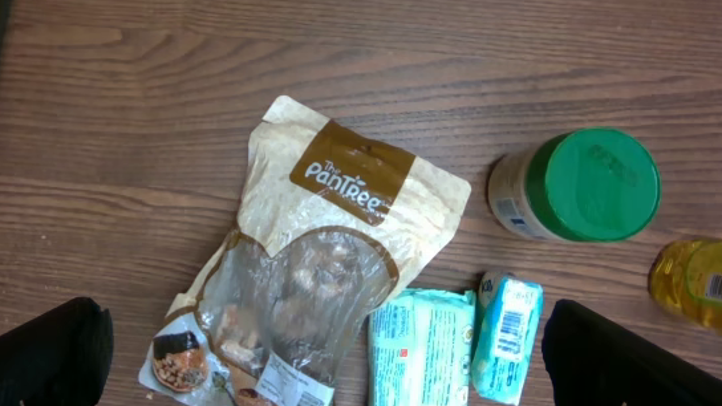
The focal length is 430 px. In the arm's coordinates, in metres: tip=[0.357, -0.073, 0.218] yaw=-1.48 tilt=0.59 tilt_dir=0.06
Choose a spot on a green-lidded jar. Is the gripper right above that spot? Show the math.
Green-lidded jar: at (577, 187)
Spot straight below the gripper: (305, 263)
Offset right in the image ≈ 0.153 m
Offset up in the image ≈ 0.047 m
Image right, in the arm's axes = (cos(yaw), sin(yaw)) = (cos(-1.48), sin(-1.48)) = (0.091, -0.996)
Image up, in the arm's axes = (-sin(yaw), cos(yaw)) = (0.996, 0.091)
Move = offset right × image right + offset up × image up = 0.153 × (0.091, -0.996) + 0.047 × (0.996, 0.091) = (0.061, -0.148) m
New position = tip + move = (0.357, -0.073) + (0.061, -0.148) = (0.418, -0.221) m
Length of the move = √(0.061² + (-0.148)²) = 0.160 m
Lined up (within 0.02 m)? 0.160 ≥ 0.02, so no
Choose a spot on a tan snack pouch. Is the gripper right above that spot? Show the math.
Tan snack pouch: at (325, 251)
Spot straight below the gripper: (305, 263)
Offset right in the image ≈ 0.014 m
Offset up in the image ≈ 0.008 m
Image right, in the arm's axes = (cos(yaw), sin(yaw)) = (cos(-1.48), sin(-1.48)) = (0.091, -0.996)
Image up, in the arm's axes = (-sin(yaw), cos(yaw)) = (0.996, 0.091)
Move = offset right × image right + offset up × image up = 0.014 × (0.091, -0.996) + 0.008 × (0.996, 0.091) = (0.009, -0.013) m
New position = tip + move = (0.357, -0.073) + (0.009, -0.013) = (0.366, -0.086) m
Length of the move = √(0.009² + (-0.013)²) = 0.016 m
Lined up (within 0.02 m)? 0.016 < 0.02, so yes
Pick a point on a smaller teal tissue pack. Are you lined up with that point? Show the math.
Smaller teal tissue pack: at (508, 338)
Spot straight below the gripper: (305, 263)
Offset right in the image ≈ 0.128 m
Offset up in the image ≈ -0.044 m
Image right, in the arm's axes = (cos(yaw), sin(yaw)) = (cos(-1.48), sin(-1.48)) = (0.091, -0.996)
Image up, in the arm's axes = (-sin(yaw), cos(yaw)) = (0.996, 0.091)
Move = offset right × image right + offset up × image up = 0.128 × (0.091, -0.996) + (-0.044) × (0.996, 0.091) = (-0.032, -0.131) m
New position = tip + move = (0.357, -0.073) + (-0.032, -0.131) = (0.325, -0.204) m
Length of the move = √((-0.032)² + (-0.131)²) = 0.135 m
Lined up (within 0.02 m)? 0.135 ≥ 0.02, so no
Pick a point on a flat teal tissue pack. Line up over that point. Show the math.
Flat teal tissue pack: at (421, 350)
Spot straight below the gripper: (305, 263)
Offset right in the image ≈ 0.078 m
Offset up in the image ≈ -0.057 m
Image right, in the arm's axes = (cos(yaw), sin(yaw)) = (cos(-1.48), sin(-1.48)) = (0.091, -0.996)
Image up, in the arm's axes = (-sin(yaw), cos(yaw)) = (0.996, 0.091)
Move = offset right × image right + offset up × image up = 0.078 × (0.091, -0.996) + (-0.057) × (0.996, 0.091) = (-0.050, -0.083) m
New position = tip + move = (0.357, -0.073) + (-0.050, -0.083) = (0.307, -0.156) m
Length of the move = √((-0.050)² + (-0.083)²) = 0.097 m
Lined up already (within 0.02 m)? 0.097 ≥ 0.02, so no
